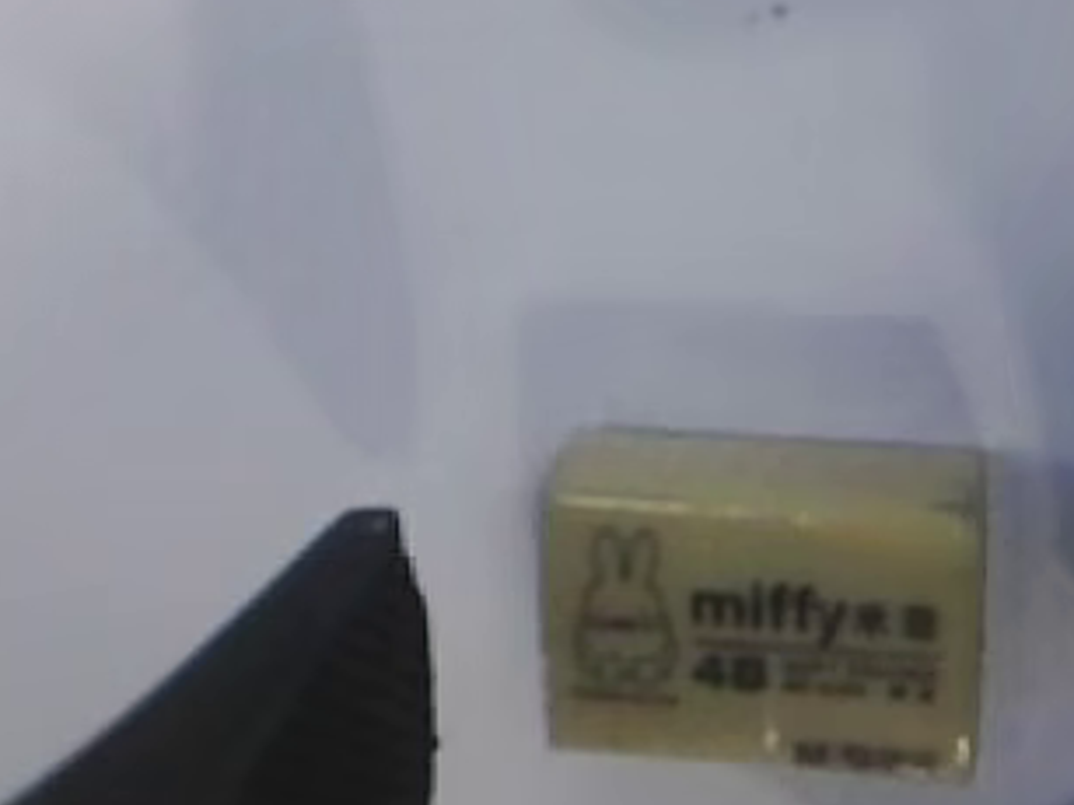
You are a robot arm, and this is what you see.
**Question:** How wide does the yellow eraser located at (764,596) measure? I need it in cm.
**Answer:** Best guess: 3.2 cm.

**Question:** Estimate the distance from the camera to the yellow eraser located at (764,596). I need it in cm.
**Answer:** Roughly 12.3 cm.

